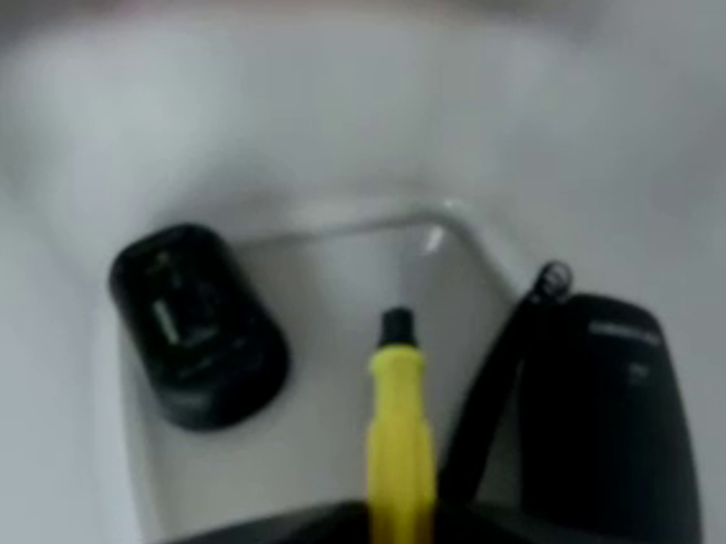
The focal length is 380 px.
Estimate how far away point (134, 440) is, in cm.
13.4
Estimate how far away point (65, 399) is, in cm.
13.6
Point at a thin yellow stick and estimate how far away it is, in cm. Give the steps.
Pixel: (397, 463)
Endpoints: (366, 482), (435, 482)
Span in the image = 435 − 366 = 69 px
True span ≈ 2.0 cm
Distance from the camera = focal length × true span / span in the image = 380 × 2.0 / 69 = 11.0 cm
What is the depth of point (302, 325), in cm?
18.3
